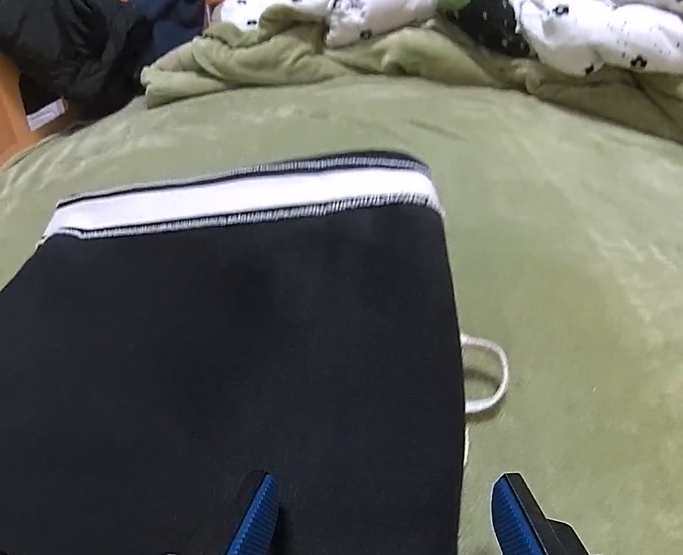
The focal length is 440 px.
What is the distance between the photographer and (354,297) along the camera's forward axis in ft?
0.582

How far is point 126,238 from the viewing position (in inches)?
9.94

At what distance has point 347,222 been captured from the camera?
0.209 metres

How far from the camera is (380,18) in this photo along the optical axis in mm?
662

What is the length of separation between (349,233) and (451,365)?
8.2 centimetres

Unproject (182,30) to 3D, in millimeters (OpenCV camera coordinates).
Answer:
(-413, -656, 939)

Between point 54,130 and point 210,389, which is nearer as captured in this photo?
point 210,389

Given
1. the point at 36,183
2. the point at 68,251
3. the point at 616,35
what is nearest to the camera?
the point at 68,251

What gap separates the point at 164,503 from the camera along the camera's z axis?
13.1 cm

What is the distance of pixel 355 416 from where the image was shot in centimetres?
14.6

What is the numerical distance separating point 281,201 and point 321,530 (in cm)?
16.8

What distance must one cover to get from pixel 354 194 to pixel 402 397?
0.115 metres

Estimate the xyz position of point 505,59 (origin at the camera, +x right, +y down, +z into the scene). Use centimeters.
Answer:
(25.4, -37.7, 62.5)

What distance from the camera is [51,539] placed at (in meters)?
0.115

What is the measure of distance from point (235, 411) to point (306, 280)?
64 millimetres

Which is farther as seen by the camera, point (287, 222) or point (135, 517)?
point (287, 222)

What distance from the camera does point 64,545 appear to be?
0.114 metres

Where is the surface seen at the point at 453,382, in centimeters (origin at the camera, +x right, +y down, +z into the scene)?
(4.0, 3.7, 14.9)

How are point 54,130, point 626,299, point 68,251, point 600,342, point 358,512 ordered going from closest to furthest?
point 358,512, point 600,342, point 626,299, point 68,251, point 54,130

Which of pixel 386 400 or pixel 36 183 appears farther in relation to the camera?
pixel 36 183

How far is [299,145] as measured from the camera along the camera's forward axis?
1.542 ft

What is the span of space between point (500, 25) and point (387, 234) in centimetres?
61.1

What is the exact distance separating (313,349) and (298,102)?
0.552 m
